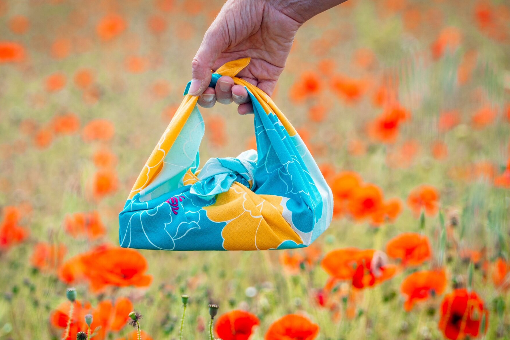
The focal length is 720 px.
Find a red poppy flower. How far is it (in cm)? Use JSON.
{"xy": [462, 315], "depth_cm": 80.1}
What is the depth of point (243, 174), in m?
0.70
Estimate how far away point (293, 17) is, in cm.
75.2
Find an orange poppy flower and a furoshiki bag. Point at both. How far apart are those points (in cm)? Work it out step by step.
Orange poppy flower: at (106, 268), depth ≈ 73.6 cm
Furoshiki bag: at (228, 187), depth ≈ 65.7 cm
Difference across the image ≈ 14.8 cm
Depth difference = 73.6 - 65.7 = 7.9 cm
Distance = sqrt(difference across the image^2 + depth difference^2) = sqrt(14.8^2 + 7.9^2) = 16.8 cm
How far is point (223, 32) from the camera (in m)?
0.71
